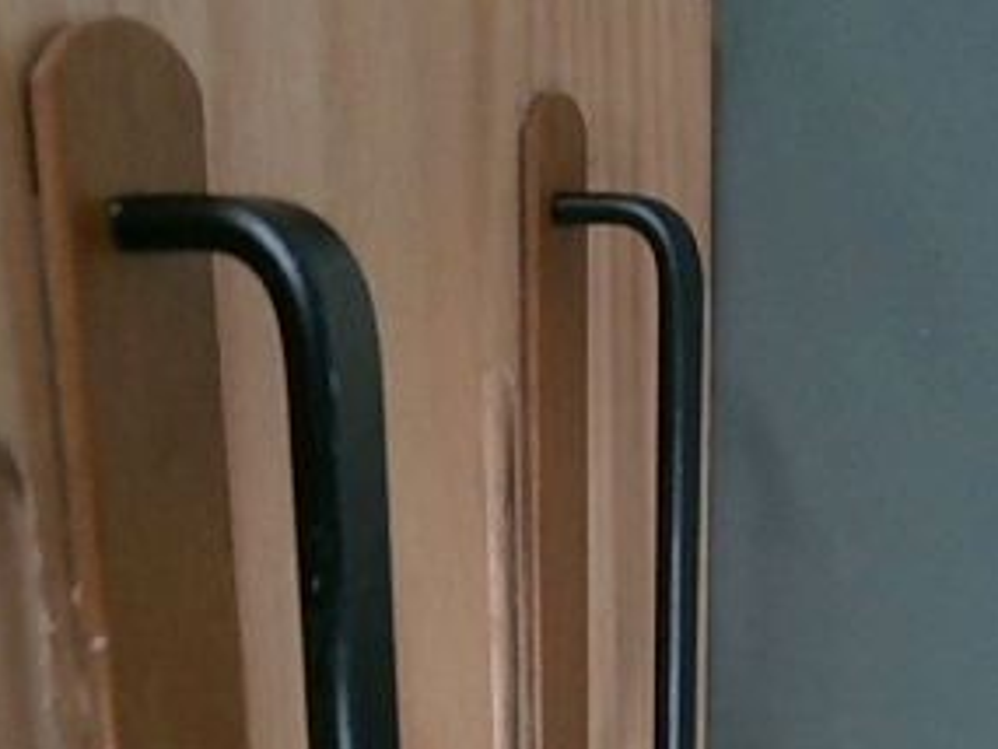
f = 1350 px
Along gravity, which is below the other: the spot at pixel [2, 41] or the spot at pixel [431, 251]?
The spot at pixel [431, 251]

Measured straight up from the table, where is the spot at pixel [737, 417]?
0.0 cm

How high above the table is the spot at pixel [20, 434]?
29.1 cm

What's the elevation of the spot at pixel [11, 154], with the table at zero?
28.7 cm

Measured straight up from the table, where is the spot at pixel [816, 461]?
0.0 cm

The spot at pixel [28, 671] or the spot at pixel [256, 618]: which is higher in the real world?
The spot at pixel [28, 671]

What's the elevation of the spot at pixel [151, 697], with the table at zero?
27.6 cm

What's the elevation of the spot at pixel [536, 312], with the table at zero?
14.0 cm

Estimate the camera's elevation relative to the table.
41.1 cm

